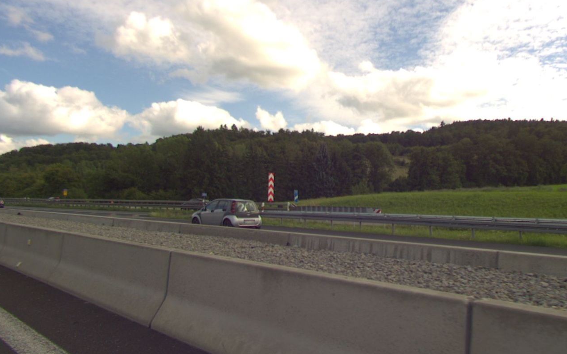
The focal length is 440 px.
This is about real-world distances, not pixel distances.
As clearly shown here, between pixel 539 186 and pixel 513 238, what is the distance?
4657 cm

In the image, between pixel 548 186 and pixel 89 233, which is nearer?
pixel 89 233

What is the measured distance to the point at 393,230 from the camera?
20.8 meters

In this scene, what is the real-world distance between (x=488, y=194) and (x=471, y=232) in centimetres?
2881

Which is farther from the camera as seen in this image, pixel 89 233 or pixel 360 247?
pixel 360 247

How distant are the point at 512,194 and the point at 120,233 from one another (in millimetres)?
44386

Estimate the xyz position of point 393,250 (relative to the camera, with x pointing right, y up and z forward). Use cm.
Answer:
(339, -218, 1336)

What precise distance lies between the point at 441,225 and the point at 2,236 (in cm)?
1550

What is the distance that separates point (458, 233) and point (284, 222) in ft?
29.6

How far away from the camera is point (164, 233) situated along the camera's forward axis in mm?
10235

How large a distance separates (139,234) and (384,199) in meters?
45.9

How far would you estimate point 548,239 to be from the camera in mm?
15584

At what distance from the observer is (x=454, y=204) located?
45.9 meters

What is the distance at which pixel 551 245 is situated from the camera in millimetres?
15311

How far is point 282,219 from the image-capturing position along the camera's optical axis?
18238 mm

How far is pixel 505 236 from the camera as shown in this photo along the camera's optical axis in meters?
16.8

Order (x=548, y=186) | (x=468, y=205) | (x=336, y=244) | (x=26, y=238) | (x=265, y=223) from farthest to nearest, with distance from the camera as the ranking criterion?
(x=548, y=186) → (x=468, y=205) → (x=265, y=223) → (x=336, y=244) → (x=26, y=238)

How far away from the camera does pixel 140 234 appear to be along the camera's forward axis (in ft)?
30.3

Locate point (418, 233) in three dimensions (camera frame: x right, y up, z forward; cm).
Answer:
(641, -261, 2051)

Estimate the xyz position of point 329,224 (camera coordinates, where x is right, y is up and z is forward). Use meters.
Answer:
(2.86, -2.78, 26.75)

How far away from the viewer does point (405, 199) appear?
51.3 meters

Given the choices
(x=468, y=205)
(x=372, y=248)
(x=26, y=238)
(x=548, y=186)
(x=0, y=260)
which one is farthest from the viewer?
(x=548, y=186)
